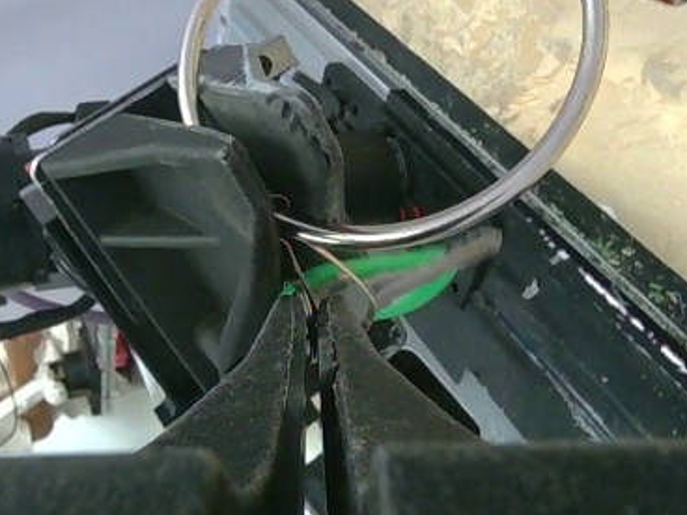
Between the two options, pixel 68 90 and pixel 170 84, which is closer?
pixel 170 84

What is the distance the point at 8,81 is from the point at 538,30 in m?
0.47

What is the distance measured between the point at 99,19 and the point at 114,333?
1036 mm

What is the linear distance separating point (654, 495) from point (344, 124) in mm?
493

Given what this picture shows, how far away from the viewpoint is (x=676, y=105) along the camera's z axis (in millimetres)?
311

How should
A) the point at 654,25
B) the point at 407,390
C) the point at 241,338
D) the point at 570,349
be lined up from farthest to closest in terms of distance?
the point at 570,349 → the point at 654,25 → the point at 241,338 → the point at 407,390

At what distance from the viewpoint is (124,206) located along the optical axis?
0.566 feet

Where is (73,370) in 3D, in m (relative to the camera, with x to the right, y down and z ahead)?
(-0.612, 0.255, 1.654)

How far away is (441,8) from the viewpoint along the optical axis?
427 mm

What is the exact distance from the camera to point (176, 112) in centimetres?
17.6

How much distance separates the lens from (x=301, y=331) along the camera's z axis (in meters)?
0.11

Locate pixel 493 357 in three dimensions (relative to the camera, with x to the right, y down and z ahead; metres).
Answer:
(0.087, 0.058, 0.432)

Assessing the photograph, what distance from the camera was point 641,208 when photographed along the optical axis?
0.34 metres

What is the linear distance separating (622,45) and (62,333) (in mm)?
1685

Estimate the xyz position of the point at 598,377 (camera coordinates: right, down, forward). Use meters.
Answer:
(0.126, 0.059, 0.370)

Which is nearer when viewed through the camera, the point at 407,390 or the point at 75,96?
the point at 407,390

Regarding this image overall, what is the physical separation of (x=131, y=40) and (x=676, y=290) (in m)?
0.51

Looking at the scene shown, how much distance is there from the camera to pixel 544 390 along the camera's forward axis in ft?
1.31

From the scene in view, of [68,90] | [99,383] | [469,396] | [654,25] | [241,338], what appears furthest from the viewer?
[99,383]

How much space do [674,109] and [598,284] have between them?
94 mm

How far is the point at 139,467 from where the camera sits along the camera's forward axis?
3.4 cm

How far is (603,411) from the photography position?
370 millimetres
